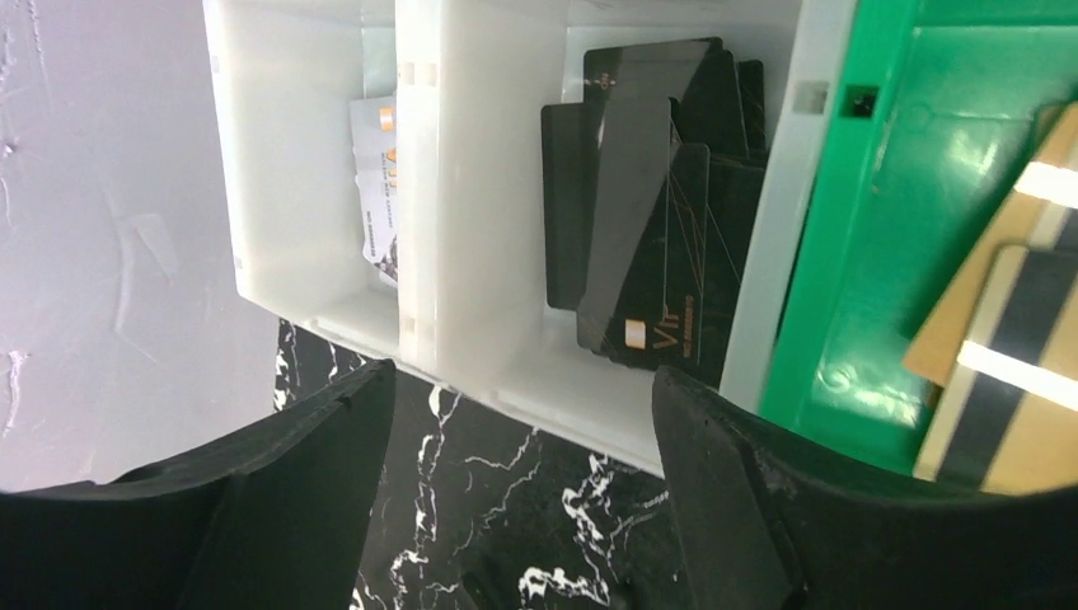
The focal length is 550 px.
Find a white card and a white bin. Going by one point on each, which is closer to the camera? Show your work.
White card: at (374, 178), depth ≈ 29.3 cm
White bin: at (464, 191), depth ≈ 20.4 cm
Depths: 20.4 < 29.3
Answer: white bin
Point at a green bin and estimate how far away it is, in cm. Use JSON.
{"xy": [890, 254], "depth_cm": 17.8}
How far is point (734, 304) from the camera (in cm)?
19.7
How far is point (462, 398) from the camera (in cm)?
31.8
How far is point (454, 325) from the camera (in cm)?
21.5
